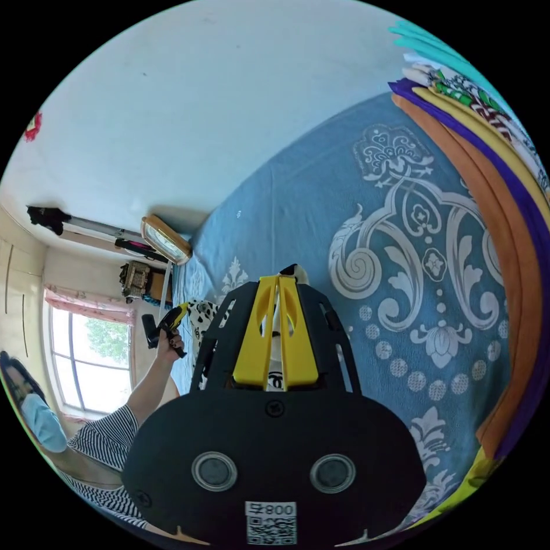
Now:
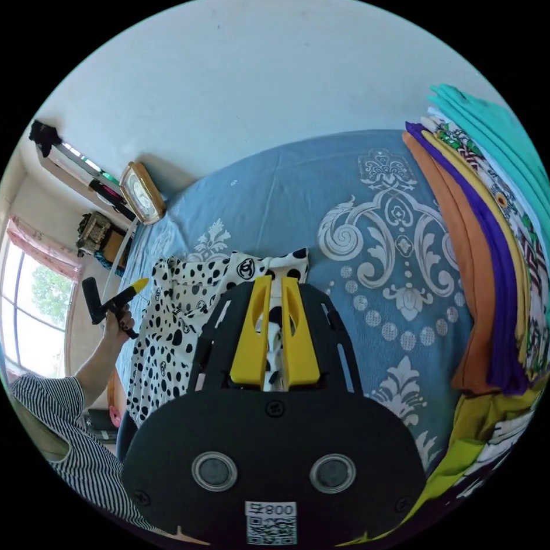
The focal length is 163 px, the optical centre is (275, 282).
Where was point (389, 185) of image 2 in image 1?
[400, 174]
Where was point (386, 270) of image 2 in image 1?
[413, 305]
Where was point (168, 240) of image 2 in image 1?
[200, 281]
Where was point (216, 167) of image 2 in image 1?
[222, 198]
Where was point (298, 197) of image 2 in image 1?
[300, 221]
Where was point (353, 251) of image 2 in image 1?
[371, 284]
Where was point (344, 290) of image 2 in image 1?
[365, 336]
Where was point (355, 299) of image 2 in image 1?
[378, 346]
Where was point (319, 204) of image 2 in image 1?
[323, 225]
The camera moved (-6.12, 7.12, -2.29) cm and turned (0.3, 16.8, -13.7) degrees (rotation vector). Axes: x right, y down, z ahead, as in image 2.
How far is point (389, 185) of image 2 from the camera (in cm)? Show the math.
Match in image 1: (400, 174)
Lens distortion: too large to triangulate
Depth by eye ≈ 22.6 cm
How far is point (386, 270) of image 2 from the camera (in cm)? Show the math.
Match in image 1: (413, 305)
Lens distortion: too large to triangulate
Depth by eye ≈ 19.4 cm
